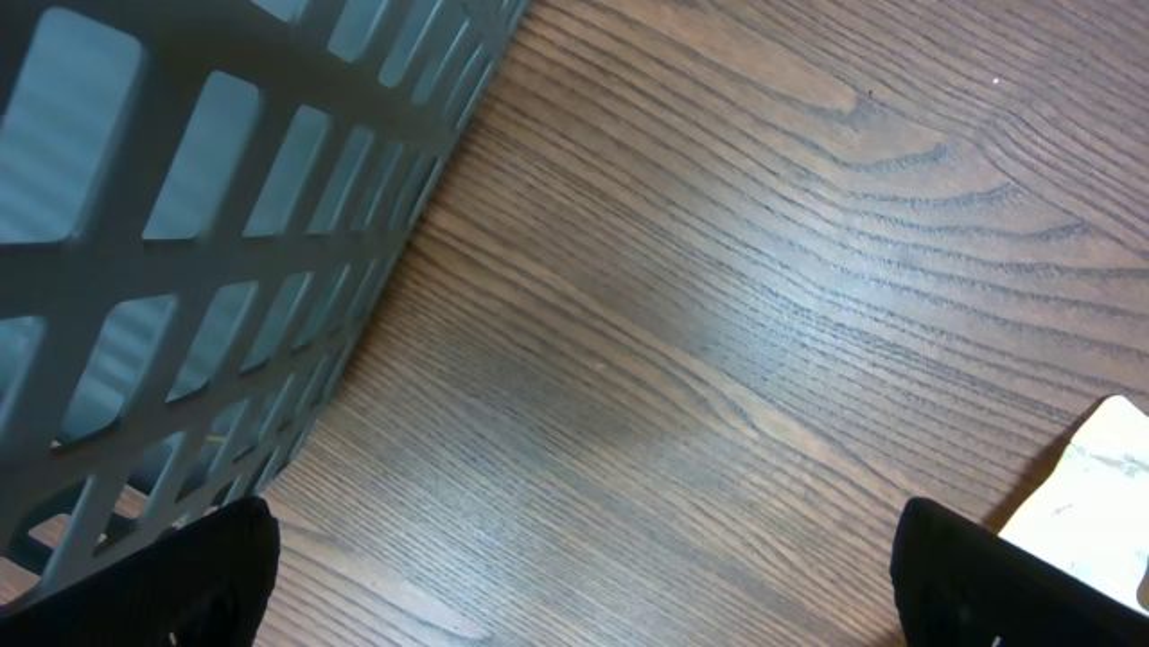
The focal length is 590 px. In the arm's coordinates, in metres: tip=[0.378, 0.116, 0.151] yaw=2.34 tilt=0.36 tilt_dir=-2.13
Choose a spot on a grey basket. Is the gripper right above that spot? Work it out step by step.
Grey basket: at (270, 87)
Going straight down, the gripper lands at: (609, 364)
Offset right in the image: about -0.049 m
Offset up in the image: about 0.071 m
Image right, in the arm's axes = (cos(yaw), sin(yaw)) = (cos(2.34), sin(2.34)) = (-0.696, 0.718)
Image up, in the arm's axes = (-sin(yaw), cos(yaw)) = (-0.718, -0.696)
Move = offset right * image right + offset up * image up = -0.049 * (-0.696, 0.718) + 0.071 * (-0.718, -0.696) = (-0.017, -0.085) m
Goal = tip + move = (0.378, 0.116) + (-0.017, -0.085) = (0.361, 0.031) m
Length of the move = sqrt((-0.017)^2 + (-0.085)^2) = 0.087 m
Lined up (within 0.02 m)? 0.087 >= 0.02, so no
